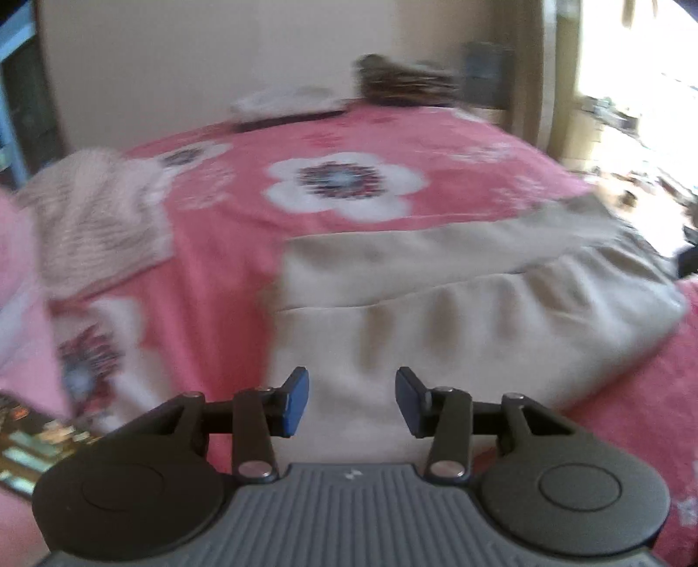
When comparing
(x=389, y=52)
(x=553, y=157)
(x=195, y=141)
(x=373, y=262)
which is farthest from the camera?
(x=553, y=157)

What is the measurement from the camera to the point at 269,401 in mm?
98

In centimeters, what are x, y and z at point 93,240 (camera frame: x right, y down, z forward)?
(-36.3, -8.3, 34.7)

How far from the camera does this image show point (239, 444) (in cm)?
6.8

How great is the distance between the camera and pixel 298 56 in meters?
1.315

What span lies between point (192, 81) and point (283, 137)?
1.197 meters

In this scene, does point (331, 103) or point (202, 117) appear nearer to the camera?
point (331, 103)

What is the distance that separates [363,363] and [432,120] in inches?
27.85

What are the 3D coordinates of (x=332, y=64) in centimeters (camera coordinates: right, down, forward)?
(-9.8, -123.3, 138.7)

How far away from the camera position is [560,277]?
0.272 m

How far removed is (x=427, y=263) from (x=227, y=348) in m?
0.189

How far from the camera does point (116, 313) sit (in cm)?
29.6

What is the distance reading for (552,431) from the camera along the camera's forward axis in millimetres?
74

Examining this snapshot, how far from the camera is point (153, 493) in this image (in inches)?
1.84

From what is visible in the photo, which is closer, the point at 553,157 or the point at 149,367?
the point at 149,367

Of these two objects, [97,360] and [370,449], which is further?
[97,360]

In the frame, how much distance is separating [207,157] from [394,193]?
0.437m

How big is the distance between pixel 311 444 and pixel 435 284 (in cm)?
15.7

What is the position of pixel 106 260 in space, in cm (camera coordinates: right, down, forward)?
(-33.3, -5.3, 34.8)

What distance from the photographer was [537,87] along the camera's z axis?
4.166 ft

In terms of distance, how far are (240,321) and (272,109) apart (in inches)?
26.99

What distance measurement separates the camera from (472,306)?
24.7 cm

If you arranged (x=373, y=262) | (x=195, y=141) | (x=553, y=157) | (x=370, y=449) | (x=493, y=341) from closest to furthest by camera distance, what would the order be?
(x=370, y=449) → (x=493, y=341) → (x=373, y=262) → (x=195, y=141) → (x=553, y=157)
